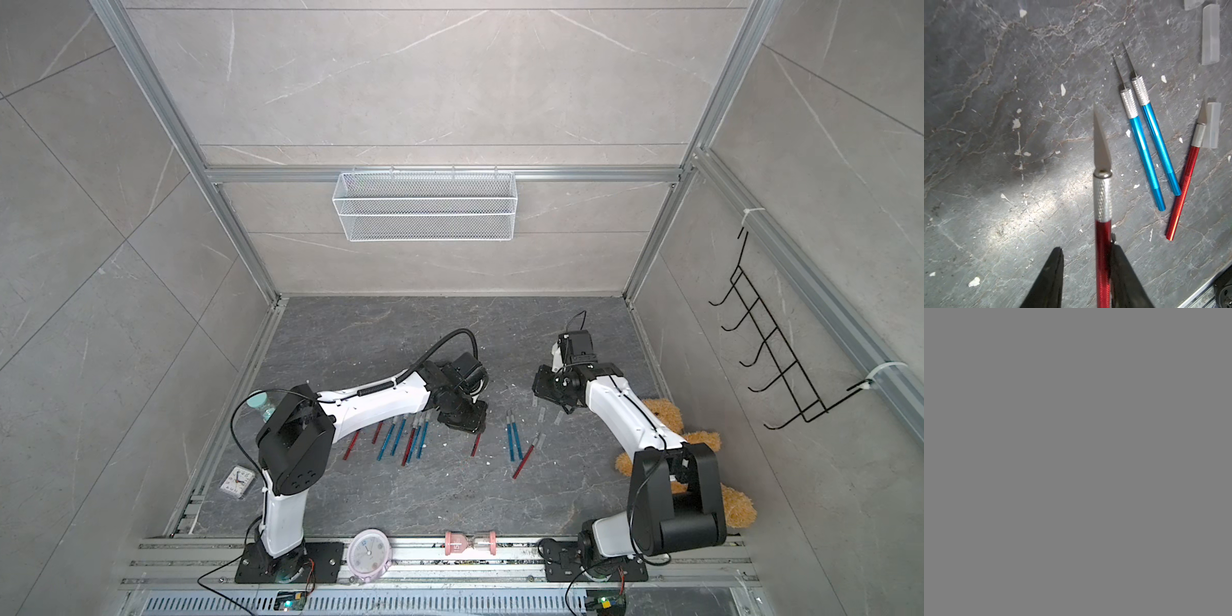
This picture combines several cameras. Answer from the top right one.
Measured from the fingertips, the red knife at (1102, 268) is 1.5 centimetres away.
